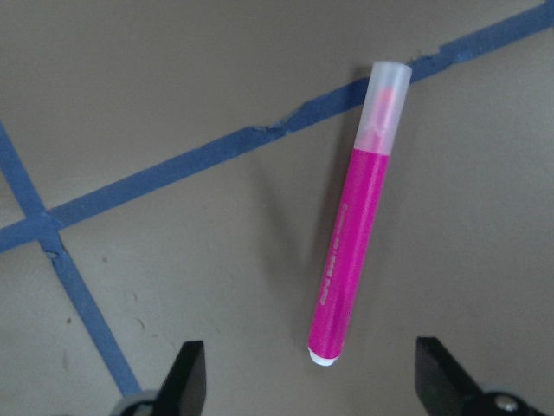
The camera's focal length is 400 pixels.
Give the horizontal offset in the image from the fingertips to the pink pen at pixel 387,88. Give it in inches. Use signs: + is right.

+1.3

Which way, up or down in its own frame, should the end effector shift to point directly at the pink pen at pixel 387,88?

up

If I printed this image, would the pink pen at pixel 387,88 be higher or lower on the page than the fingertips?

higher

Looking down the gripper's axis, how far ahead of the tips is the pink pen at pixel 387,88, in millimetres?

16

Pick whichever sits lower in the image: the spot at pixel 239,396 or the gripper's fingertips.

the spot at pixel 239,396

